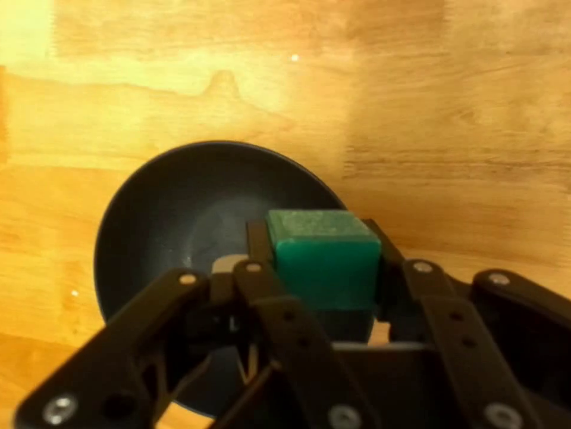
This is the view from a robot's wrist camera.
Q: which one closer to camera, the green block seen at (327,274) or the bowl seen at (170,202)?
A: The green block
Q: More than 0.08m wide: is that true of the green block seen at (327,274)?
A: No
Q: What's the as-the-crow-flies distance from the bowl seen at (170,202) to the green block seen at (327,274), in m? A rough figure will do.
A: 0.16m
